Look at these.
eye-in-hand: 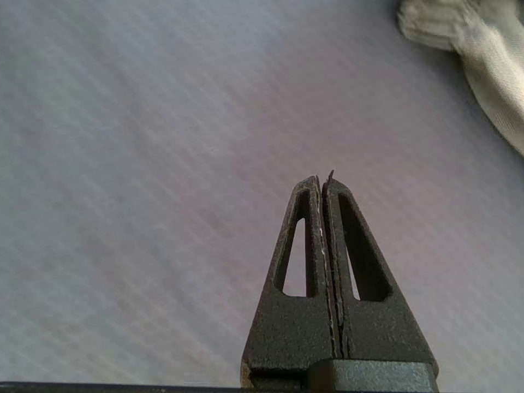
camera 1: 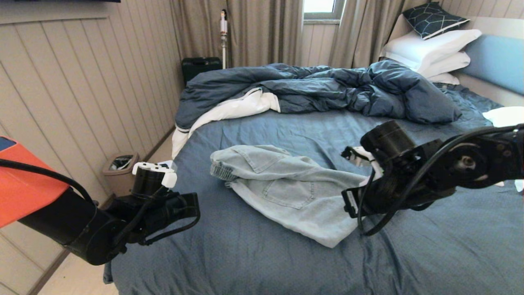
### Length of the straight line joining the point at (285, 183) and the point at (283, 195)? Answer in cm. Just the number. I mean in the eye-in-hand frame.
0.6

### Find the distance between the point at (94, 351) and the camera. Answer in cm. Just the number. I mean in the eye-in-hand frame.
17.2

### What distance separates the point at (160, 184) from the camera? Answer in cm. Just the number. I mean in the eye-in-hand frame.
17.8

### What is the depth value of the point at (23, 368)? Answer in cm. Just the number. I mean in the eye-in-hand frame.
17.2

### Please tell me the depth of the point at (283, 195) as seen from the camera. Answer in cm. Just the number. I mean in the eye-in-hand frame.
19.0

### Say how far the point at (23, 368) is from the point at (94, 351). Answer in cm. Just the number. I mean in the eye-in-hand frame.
3.3

